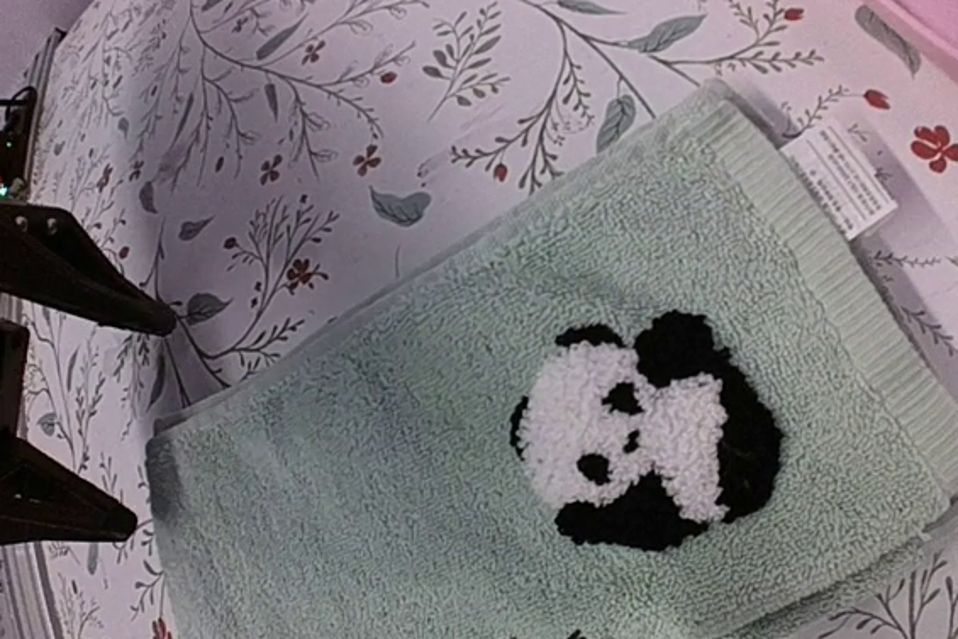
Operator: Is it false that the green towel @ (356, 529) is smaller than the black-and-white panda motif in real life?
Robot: Yes
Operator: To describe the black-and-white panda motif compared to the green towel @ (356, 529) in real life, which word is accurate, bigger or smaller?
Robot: Smaller
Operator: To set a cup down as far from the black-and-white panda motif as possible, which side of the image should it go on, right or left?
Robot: Left
